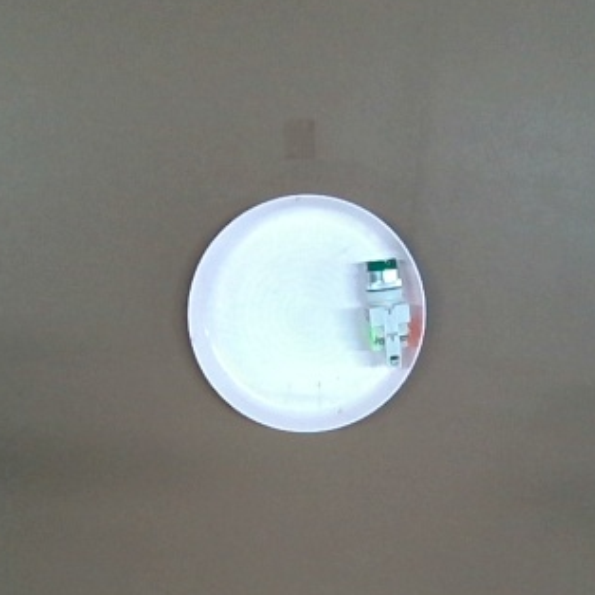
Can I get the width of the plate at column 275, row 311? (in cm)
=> about 18.5 cm
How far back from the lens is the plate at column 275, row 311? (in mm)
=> about 583 mm
